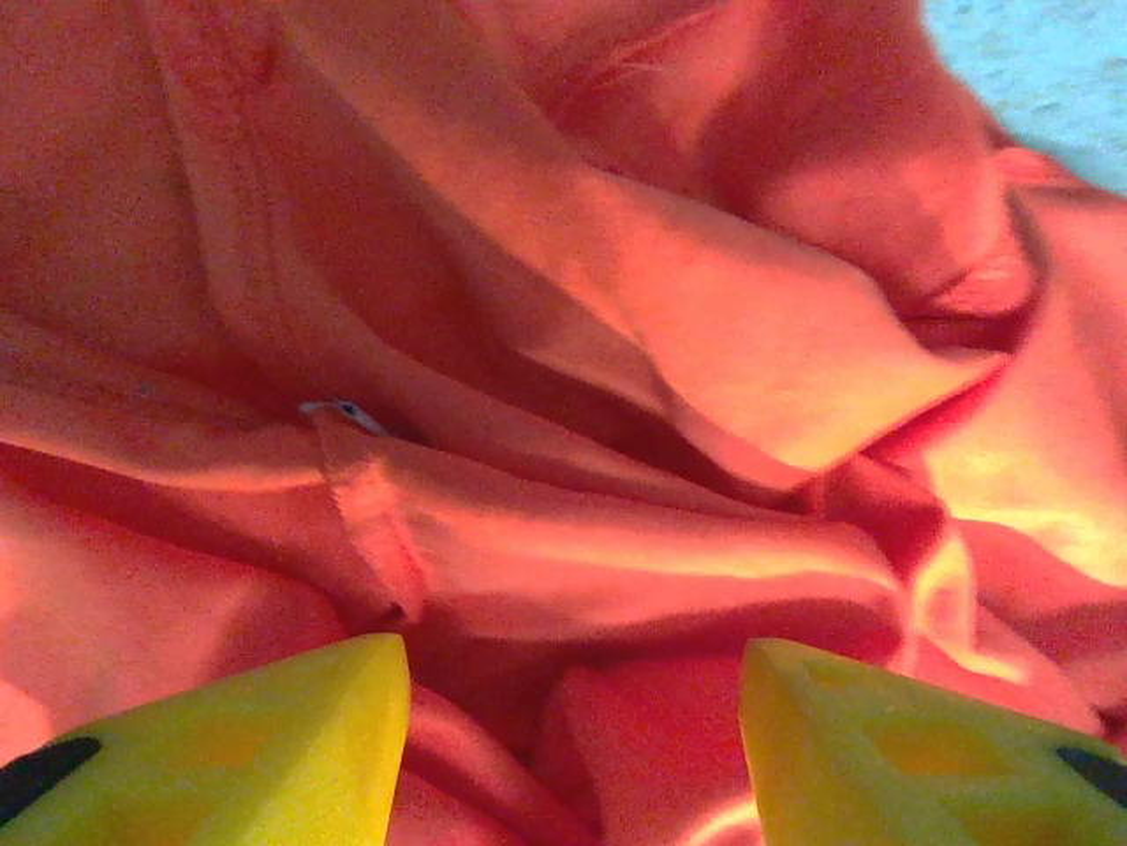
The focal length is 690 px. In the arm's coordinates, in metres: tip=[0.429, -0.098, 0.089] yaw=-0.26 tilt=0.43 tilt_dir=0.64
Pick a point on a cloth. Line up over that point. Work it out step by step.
Cloth: at (585, 344)
Where the gripper would land: (522, 584)
Offset right in the image ≈ 0.011 m
Offset up in the image ≈ 0.043 m
Image right, in the arm's axes = (cos(yaw), sin(yaw)) = (cos(-0.26), sin(-0.26)) = (0.966, -0.257)
Image up, in the arm's axes = (-sin(yaw), cos(yaw)) = (0.257, 0.966)
Move = offset right × image right + offset up × image up = 0.011 × (0.966, -0.257) + 0.043 × (0.257, 0.966) = (0.022, 0.039) m
Target = tip + move = (0.429, -0.098) + (0.022, 0.039) = (0.451, -0.059) m
Length of the move = √(0.022² + 0.039²) = 0.045 m
Lined up already (within 0.02 m)? 0.045 ≥ 0.02, so no
